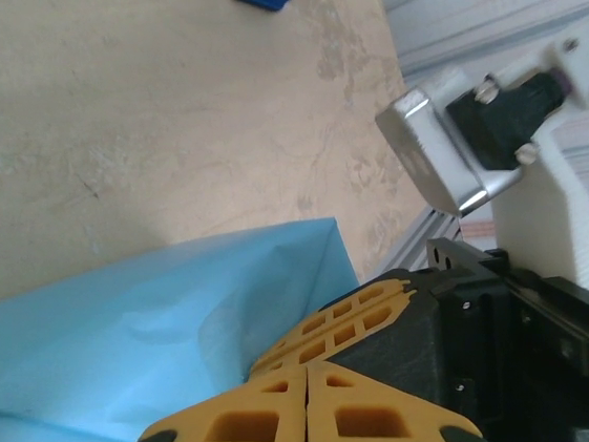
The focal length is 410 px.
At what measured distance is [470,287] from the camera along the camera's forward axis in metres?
0.12

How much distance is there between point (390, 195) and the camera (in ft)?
1.84

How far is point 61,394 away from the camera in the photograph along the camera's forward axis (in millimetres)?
101

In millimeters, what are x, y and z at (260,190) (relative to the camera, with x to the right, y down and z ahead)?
(-30, -27, 370)

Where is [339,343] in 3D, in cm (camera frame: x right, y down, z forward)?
(1.5, 4.1, 13.4)

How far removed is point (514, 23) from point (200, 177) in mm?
527

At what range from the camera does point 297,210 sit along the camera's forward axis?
40.5 centimetres

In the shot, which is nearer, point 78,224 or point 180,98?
point 78,224

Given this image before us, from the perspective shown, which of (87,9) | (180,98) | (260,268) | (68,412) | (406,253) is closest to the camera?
(68,412)

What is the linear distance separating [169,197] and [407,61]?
0.54m

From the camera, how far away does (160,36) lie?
0.998ft

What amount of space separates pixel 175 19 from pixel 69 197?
0.16 m

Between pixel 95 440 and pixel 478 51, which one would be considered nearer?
pixel 95 440

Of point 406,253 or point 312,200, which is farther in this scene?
point 406,253

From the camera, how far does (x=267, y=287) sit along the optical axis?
15.3 cm

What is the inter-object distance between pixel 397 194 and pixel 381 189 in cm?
4.6

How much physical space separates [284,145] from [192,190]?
12.0 cm

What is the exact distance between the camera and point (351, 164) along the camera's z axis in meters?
0.49

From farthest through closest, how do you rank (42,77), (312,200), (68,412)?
(312,200), (42,77), (68,412)

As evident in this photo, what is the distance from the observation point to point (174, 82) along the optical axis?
310 millimetres

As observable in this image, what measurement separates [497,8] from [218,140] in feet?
1.61

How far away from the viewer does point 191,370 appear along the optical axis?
0.403 ft

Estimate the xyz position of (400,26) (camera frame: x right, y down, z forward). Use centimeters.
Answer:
(17.3, -31.6, 66.6)
